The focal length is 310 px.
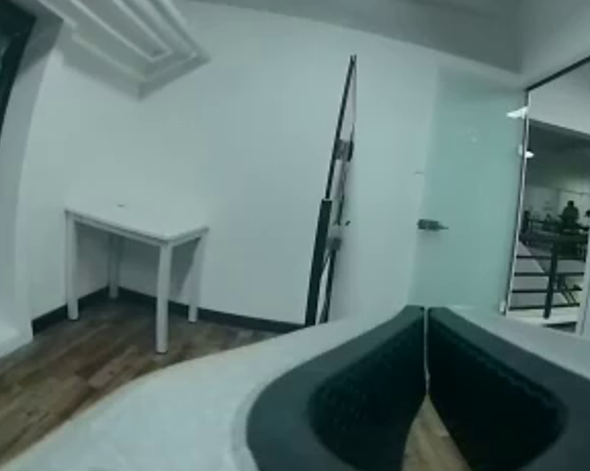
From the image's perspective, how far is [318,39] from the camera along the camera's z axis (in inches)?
88.36

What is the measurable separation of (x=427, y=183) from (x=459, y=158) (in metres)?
0.347

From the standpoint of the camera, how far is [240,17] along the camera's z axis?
2332mm

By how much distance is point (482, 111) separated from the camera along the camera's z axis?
2.058 meters

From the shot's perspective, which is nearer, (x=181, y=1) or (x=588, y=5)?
(x=588, y=5)

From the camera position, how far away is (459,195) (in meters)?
2.184

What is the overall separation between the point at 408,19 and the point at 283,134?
4.997 feet

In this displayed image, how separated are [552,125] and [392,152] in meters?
1.712

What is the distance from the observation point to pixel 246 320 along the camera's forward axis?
8.608ft

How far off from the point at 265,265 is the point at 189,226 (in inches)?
25.08

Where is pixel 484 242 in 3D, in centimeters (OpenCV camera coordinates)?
(148.5, 12.0, 220.0)

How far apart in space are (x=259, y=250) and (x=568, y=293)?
3197 mm

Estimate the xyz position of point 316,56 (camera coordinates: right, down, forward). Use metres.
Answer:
(0.088, -1.414, 2.265)

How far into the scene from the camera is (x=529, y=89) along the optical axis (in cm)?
191.7

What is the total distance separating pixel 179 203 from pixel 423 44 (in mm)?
2420

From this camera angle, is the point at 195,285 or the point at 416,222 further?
the point at 195,285

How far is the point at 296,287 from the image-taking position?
2524 mm

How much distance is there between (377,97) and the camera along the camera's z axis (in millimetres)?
2212

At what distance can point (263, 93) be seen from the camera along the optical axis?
2375 mm

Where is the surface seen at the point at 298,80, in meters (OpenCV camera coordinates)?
(-0.039, -1.196, 2.315)
